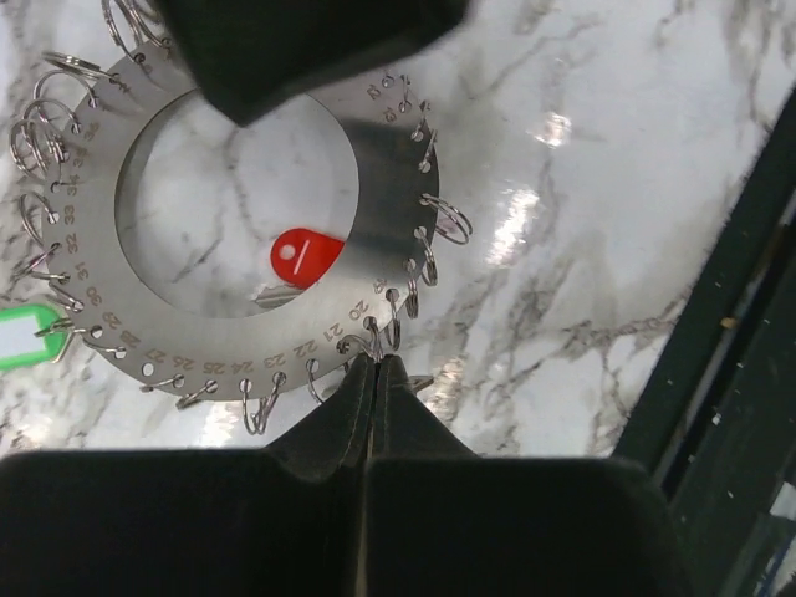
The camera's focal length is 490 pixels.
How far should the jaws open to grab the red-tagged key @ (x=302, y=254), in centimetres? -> about 2.3 centimetres
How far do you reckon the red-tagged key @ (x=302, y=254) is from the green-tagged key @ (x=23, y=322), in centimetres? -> about 11.0 centimetres
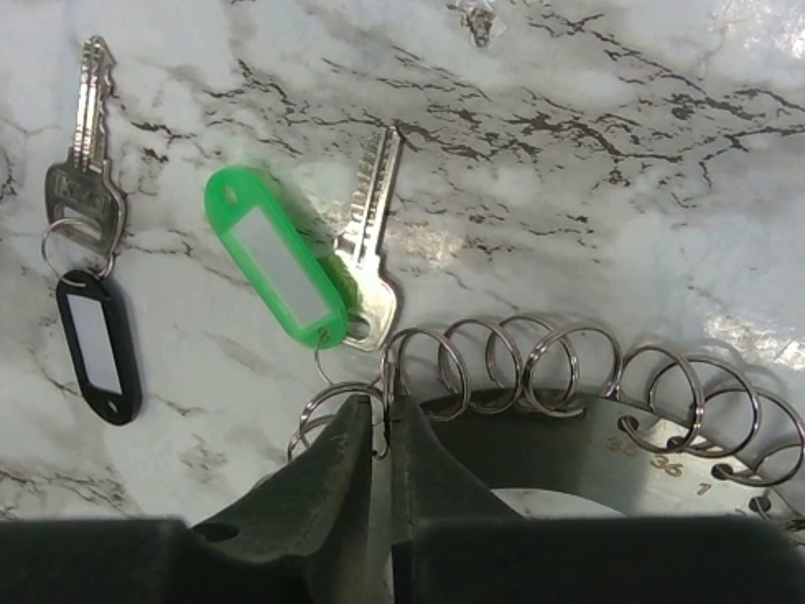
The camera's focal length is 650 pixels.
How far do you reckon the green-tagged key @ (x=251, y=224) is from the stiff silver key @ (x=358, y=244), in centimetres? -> about 2.6 centimetres
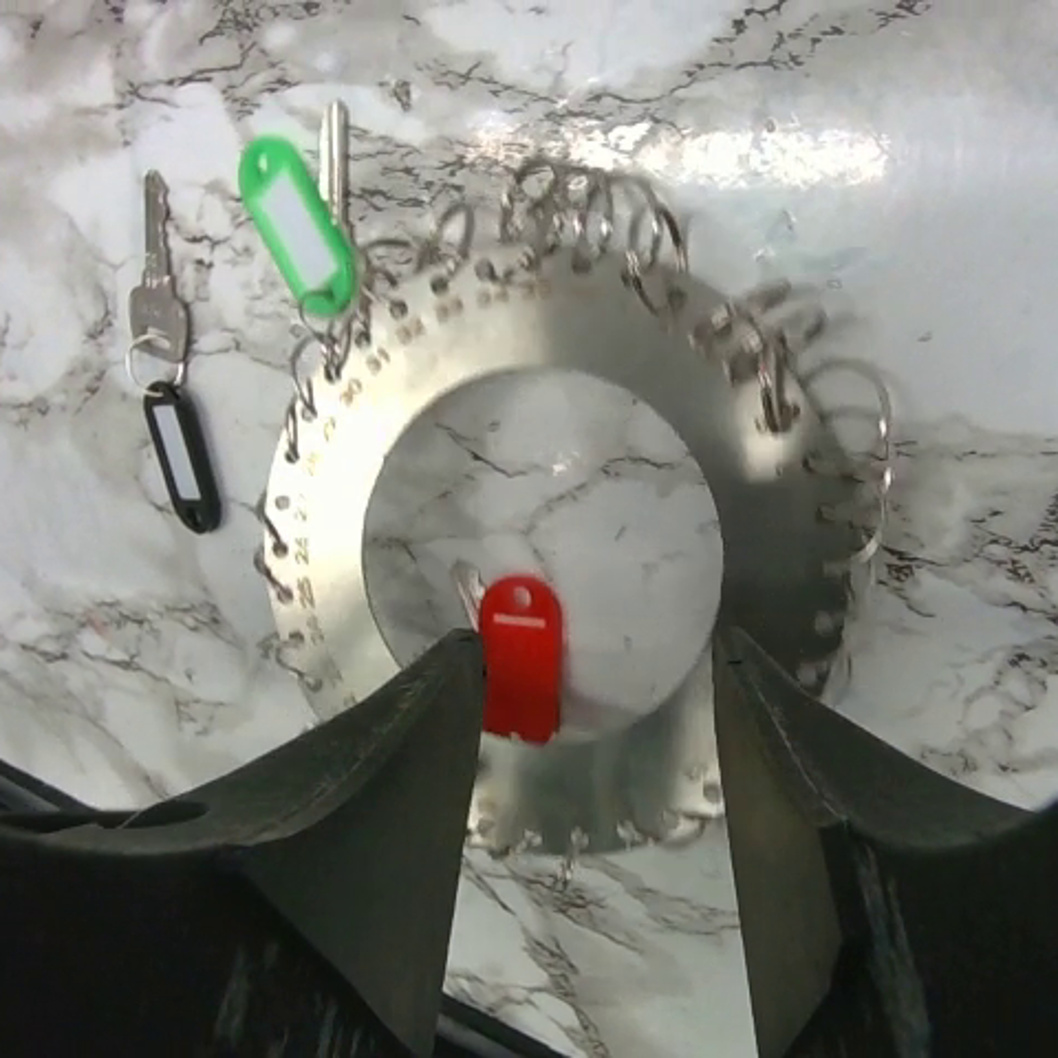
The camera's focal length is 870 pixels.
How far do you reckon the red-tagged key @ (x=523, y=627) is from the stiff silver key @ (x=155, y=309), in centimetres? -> about 15.0 centimetres
